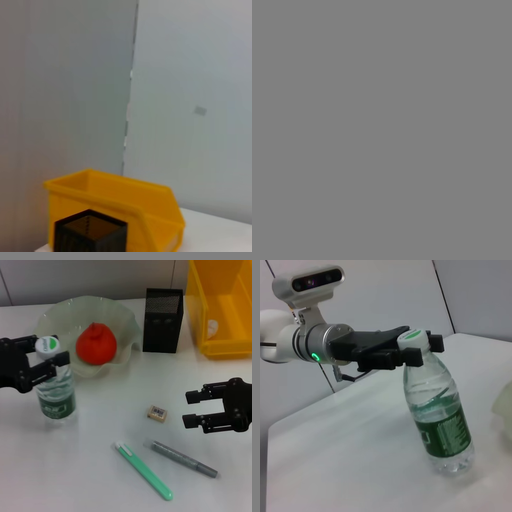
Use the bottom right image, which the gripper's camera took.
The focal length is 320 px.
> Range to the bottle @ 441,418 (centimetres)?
36.2 centimetres
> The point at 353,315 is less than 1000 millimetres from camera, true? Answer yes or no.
Yes
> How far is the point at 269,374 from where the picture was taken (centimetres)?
81.5 centimetres
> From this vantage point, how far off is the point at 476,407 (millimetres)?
550 millimetres
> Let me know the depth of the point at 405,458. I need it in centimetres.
49.6 centimetres
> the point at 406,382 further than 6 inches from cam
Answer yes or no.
Yes
